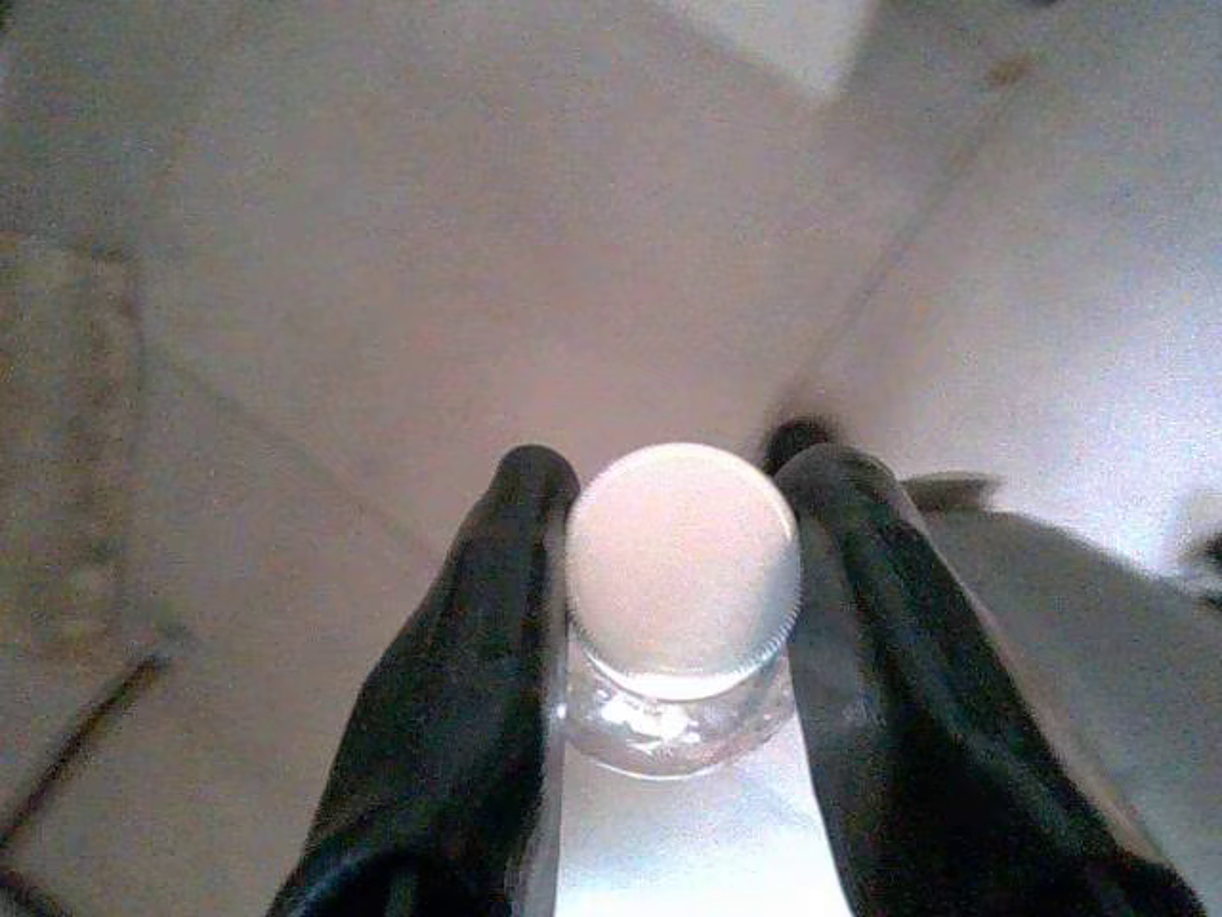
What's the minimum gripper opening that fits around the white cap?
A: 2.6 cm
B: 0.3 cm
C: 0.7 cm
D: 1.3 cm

A

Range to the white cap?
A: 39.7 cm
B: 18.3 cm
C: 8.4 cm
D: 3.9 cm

C

